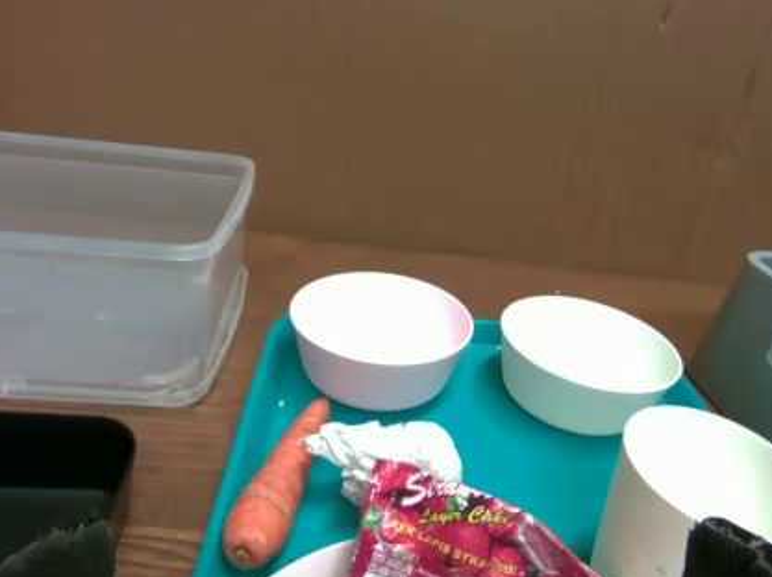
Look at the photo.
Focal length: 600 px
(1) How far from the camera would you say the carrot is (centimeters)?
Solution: 28.1
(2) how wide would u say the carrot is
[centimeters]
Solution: 2.4
